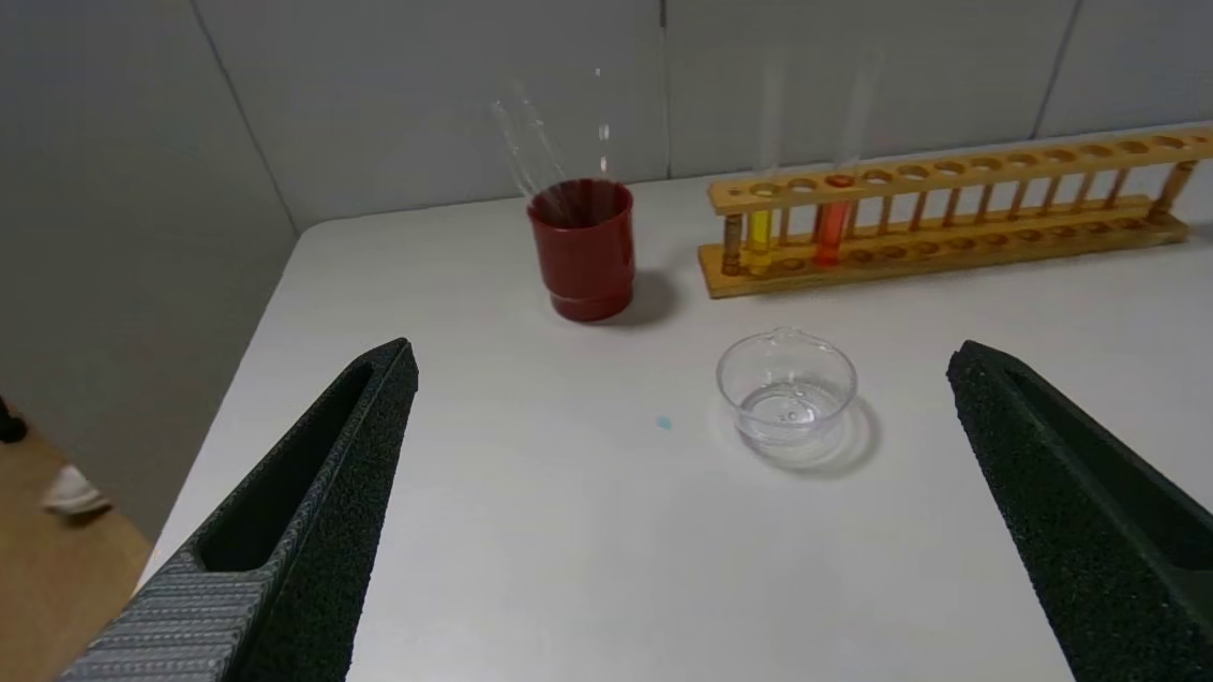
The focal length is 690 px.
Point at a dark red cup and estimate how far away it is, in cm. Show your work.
Location: (584, 207)
Edge pixels: (578, 180), (584, 321)
Size in pixels = √((584 - 578)² + (321 - 180)²) = 141 px
Actual size ≈ 11.4 cm
Depth = focal length · actual size / size in pixels = 690 · 11.4 / 141 = 55.8 cm
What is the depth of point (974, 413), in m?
0.121
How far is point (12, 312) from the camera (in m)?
0.774
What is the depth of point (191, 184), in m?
0.696
